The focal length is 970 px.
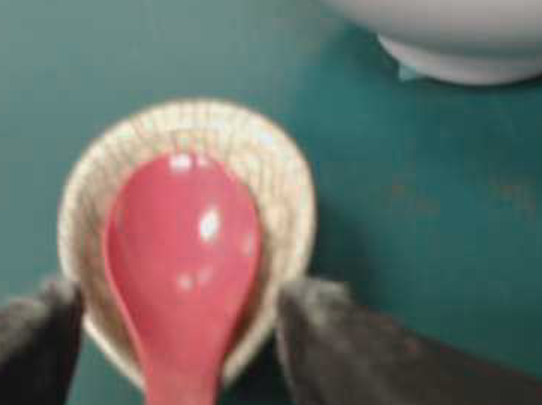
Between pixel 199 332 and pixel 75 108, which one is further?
pixel 75 108

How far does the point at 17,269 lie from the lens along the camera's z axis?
0.28 meters

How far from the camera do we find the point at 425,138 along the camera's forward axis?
0.978 ft

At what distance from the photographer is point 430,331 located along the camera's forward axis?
0.25 meters

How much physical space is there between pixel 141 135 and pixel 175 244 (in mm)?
41

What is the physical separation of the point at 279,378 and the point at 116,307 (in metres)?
0.04

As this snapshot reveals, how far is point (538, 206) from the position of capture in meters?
0.28

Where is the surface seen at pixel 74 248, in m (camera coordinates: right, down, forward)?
(-0.049, 0.012, 0.242)

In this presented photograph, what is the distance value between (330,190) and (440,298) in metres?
0.05

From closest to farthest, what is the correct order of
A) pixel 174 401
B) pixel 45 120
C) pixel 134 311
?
pixel 174 401
pixel 134 311
pixel 45 120

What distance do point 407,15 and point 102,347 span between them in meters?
0.11

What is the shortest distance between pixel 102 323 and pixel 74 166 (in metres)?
0.09

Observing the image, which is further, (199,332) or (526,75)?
(526,75)

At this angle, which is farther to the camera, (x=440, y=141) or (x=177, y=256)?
(x=440, y=141)

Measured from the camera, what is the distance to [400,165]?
0.29 meters

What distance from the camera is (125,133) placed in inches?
10.69

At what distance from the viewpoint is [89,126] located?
1.030 ft

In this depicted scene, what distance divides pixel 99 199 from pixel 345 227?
6.9 centimetres

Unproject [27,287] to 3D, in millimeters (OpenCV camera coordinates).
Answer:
(-68, 24, 269)

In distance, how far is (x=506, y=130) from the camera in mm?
297

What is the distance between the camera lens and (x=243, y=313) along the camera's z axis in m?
0.23

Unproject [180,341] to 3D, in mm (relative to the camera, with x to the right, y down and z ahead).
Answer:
(-20, 31, 216)

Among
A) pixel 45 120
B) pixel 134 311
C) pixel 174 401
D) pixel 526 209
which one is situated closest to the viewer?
pixel 174 401
